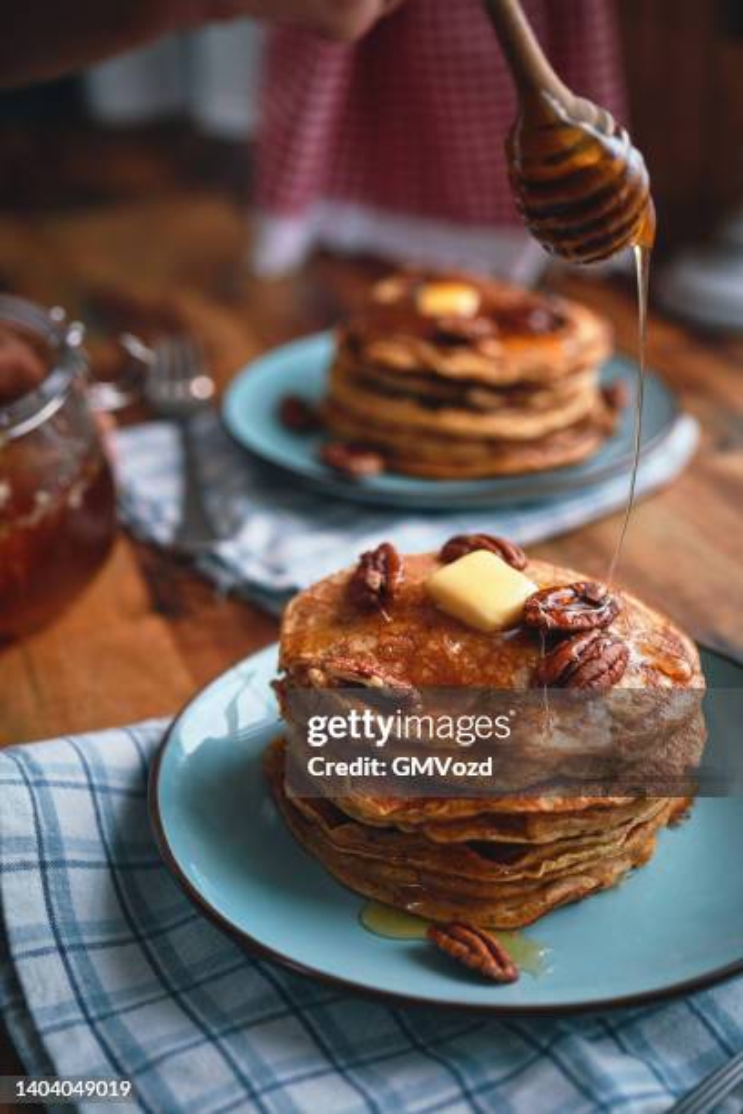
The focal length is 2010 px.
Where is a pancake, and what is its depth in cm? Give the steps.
Position in the image: (496, 823)
Opposite edges: (284, 718), (689, 794)
Size in the image = sqrt((689 - 284)^2 + (794 - 718)^2) = 412 px
True size: about 12.5 cm
Depth = focal length * true size / size in the image = 2010 * 12.5 / 412 = 61.0 cm
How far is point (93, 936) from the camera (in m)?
0.62
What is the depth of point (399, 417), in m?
0.88
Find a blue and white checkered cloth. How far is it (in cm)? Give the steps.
Position in the image: (330, 525)
Opposite edges: (122, 514), (685, 465)
Size in the image = sqrt((685 - 122)^2 + (514 - 465)^2) = 565 px
True size: about 24.2 cm
Depth = focal length * true size / size in the image = 2010 * 24.2 / 565 = 86.1 cm
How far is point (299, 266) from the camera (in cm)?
117.9
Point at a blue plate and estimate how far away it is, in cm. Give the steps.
Position in the image: (412, 490)
Opposite edges: (223, 414), (656, 443)
Size in the image = sqrt((656 - 223)^2 + (443 - 414)^2) = 434 px
True size: about 19.5 cm
Depth = focal length * true size / size in the image = 2010 * 19.5 / 434 = 90.3 cm
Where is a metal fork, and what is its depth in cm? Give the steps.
Position in the image: (184, 410)
Opposite edges: (173, 337), (197, 548)
Size in the image = sqrt((197 - 173)^2 + (548 - 337)^2) = 212 px
True size: about 9.9 cm
Depth = focal length * true size / size in the image = 2010 * 9.9 / 212 = 93.9 cm
